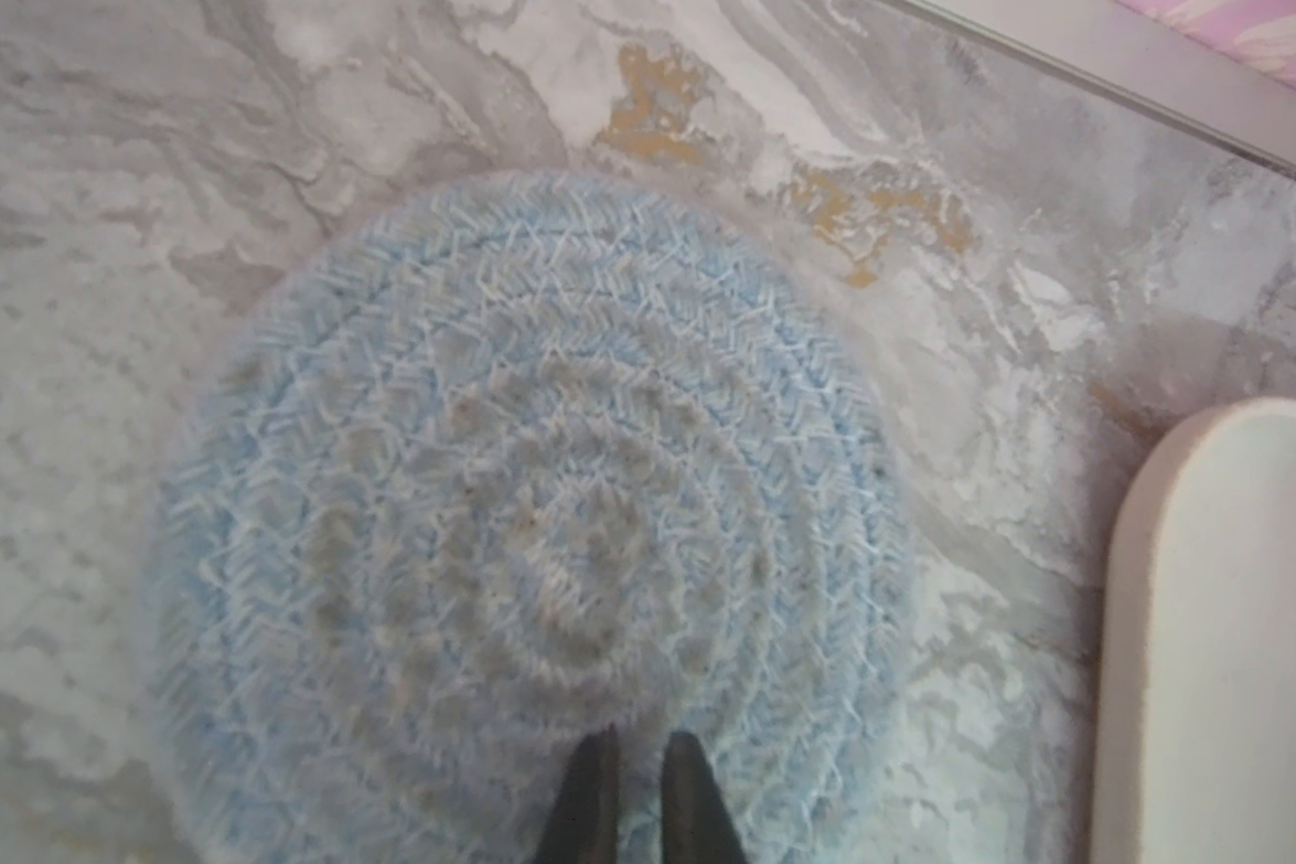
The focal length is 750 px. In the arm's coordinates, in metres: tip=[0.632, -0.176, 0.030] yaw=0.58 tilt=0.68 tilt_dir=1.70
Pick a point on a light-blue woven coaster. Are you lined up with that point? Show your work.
Light-blue woven coaster: at (534, 509)
Where the gripper would land if lowered vertically: (608, 744)
Gap right in the picture ≈ -0.011 m
Gap up in the picture ≈ 0.030 m
Picture right, in the arm's axes = (cos(yaw), sin(yaw)) = (cos(0.58), sin(0.58)) = (0.836, 0.548)
Picture up, in the arm's axes = (-sin(yaw), cos(yaw)) = (-0.548, 0.836)
Move = gap right × picture right + gap up × picture up = -0.011 × (0.836, 0.548) + 0.030 × (-0.548, 0.836) = (-0.026, 0.019) m
New position = tip + move = (0.632, -0.176) + (-0.026, 0.019) = (0.606, -0.157) m
Distance to move = √((-0.026)² + 0.019²) = 0.032 m
Lined up (within 0.02 m)? 0.032 ≥ 0.02, so no
